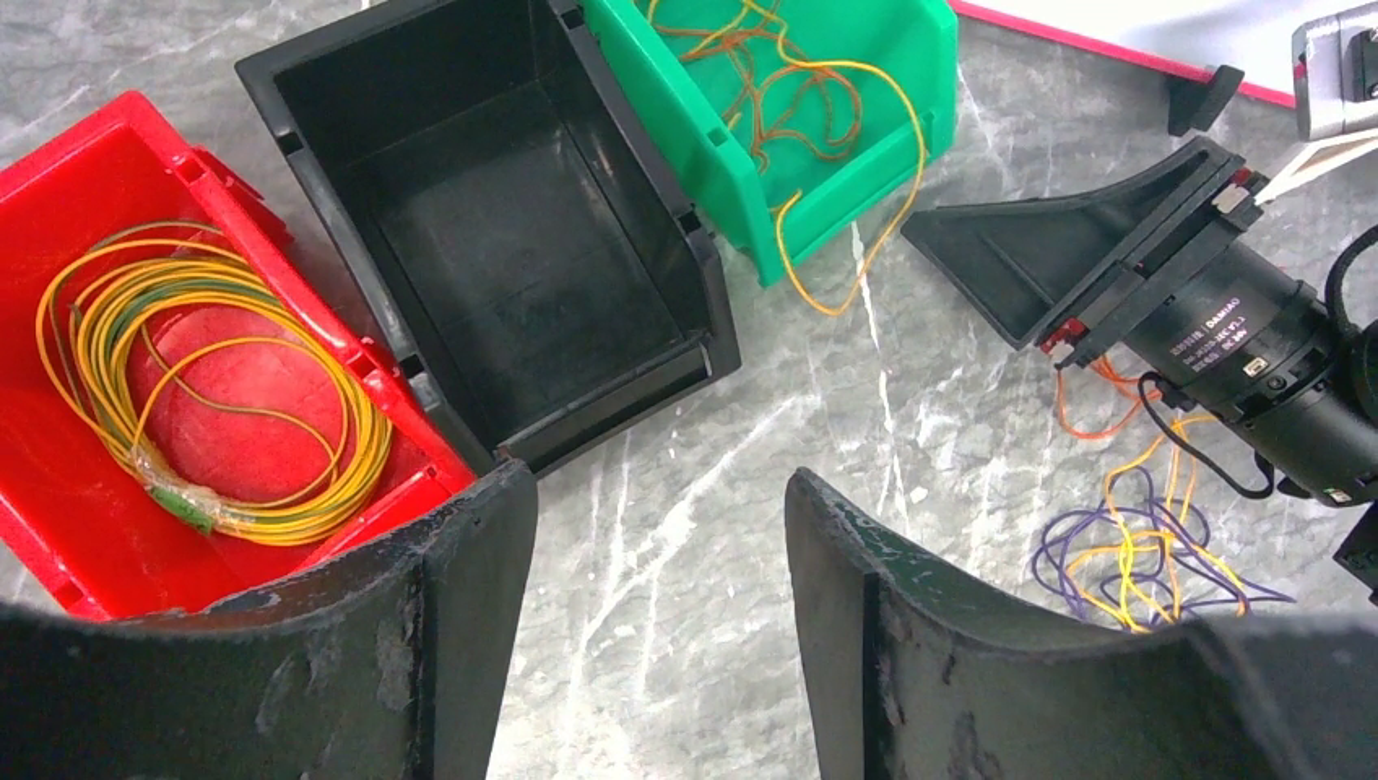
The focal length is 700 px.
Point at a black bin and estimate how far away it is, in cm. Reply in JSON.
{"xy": [524, 242], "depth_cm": 32.9}
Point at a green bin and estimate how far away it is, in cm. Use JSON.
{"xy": [892, 33], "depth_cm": 30.6}
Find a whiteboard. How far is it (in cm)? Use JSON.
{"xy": [1183, 36], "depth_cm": 36.1}
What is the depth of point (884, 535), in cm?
10.4
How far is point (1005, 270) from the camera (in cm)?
30.6
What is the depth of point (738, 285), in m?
0.345
